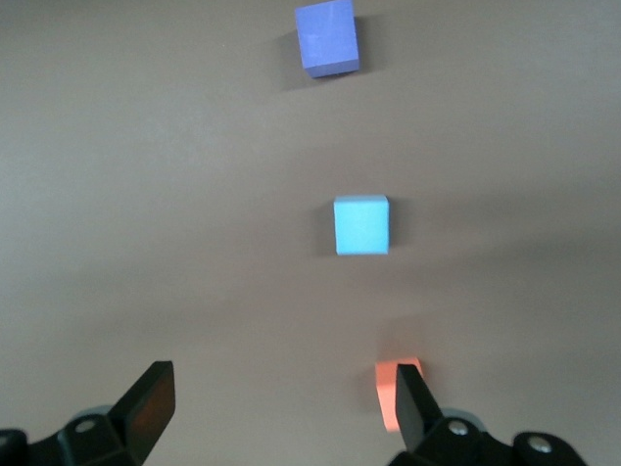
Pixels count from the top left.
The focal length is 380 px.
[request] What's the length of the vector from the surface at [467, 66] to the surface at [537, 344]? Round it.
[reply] ~0.37 m
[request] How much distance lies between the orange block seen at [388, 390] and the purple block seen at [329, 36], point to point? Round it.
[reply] ~0.42 m
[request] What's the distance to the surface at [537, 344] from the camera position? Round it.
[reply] ~0.50 m
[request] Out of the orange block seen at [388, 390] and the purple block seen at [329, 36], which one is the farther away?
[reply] the orange block
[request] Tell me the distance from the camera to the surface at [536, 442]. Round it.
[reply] ~0.10 m
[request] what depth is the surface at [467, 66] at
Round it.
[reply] ~0.43 m
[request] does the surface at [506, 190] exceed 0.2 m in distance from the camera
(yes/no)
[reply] yes
